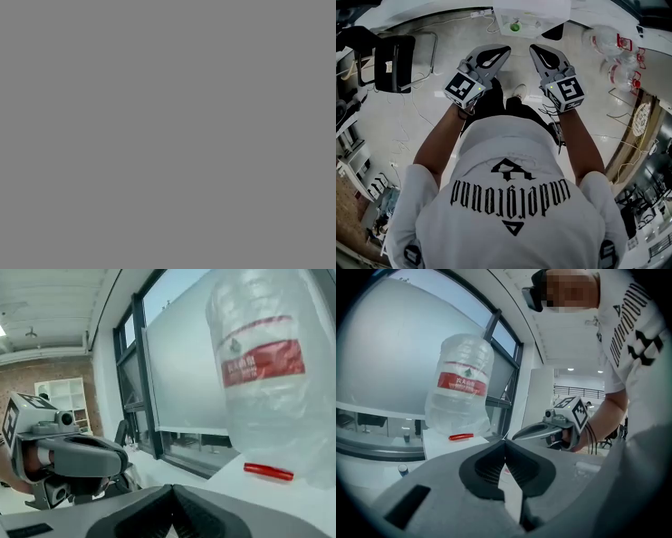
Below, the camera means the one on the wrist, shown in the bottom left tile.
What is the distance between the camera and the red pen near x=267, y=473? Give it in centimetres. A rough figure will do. About 21 centimetres.
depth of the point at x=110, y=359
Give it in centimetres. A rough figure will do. About 236 centimetres.
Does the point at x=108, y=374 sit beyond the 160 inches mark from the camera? No.
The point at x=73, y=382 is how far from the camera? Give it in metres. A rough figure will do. About 2.68 metres.
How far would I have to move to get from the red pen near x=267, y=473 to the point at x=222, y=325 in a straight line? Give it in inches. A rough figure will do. About 13 inches.
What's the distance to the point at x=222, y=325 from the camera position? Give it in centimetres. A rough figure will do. About 27 centimetres.
